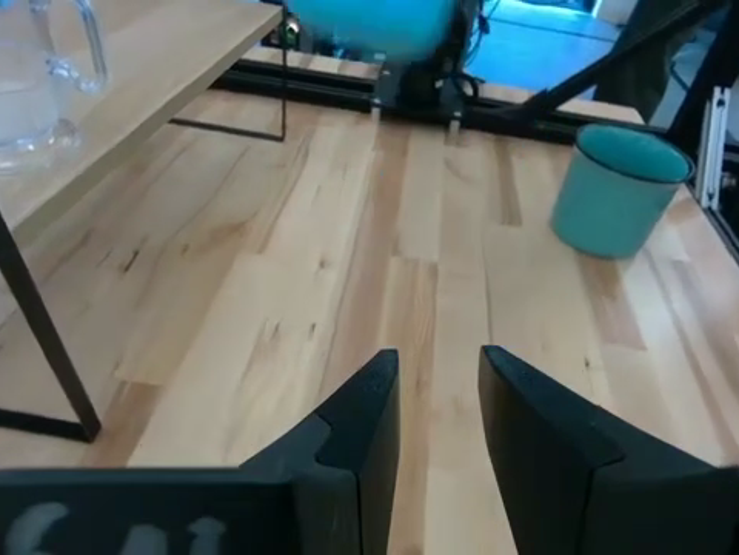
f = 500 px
How much deeper does the spot at pixel 425,124 sit in the image than the spot at pixel 207,253?
=> 244 mm
What depth does the camera see the spot at pixel 251,134 at?
=> 598 mm
Is the spot at pixel 647,50 in front of the spot at pixel 260,384, as seen from the camera?
=> no
Compared to the spot at pixel 527,413, how much farther from the lens is the spot at pixel 678,335?
=> 340 mm
What distance separates the spot at pixel 678,335 from the spot at pixel 647,50?
=> 370 mm
